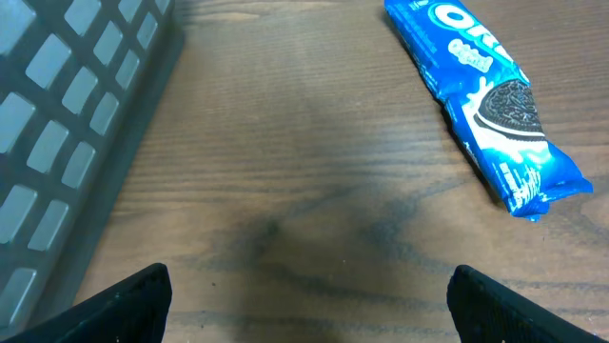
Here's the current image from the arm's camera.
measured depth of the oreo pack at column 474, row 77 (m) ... 0.197
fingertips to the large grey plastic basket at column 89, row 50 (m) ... 0.173
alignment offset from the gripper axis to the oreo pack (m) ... 0.108 right, 0.040 up
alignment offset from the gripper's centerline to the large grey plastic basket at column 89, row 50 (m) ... 0.119 left, 0.058 up
